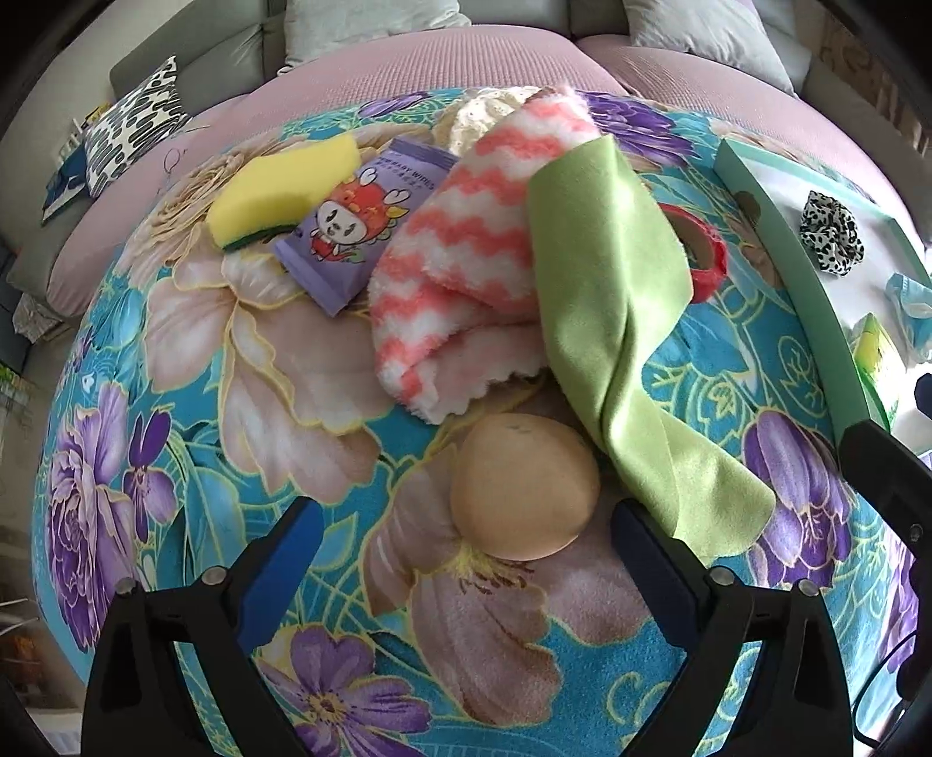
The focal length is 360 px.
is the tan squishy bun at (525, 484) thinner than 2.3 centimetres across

Nope

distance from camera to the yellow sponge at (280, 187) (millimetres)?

157 millimetres

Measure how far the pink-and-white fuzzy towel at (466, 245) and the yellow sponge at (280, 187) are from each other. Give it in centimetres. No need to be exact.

14 centimetres

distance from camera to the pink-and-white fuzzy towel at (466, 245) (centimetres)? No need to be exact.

10 centimetres

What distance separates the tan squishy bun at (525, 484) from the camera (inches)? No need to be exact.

4 inches

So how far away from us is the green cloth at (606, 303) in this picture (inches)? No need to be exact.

4 inches

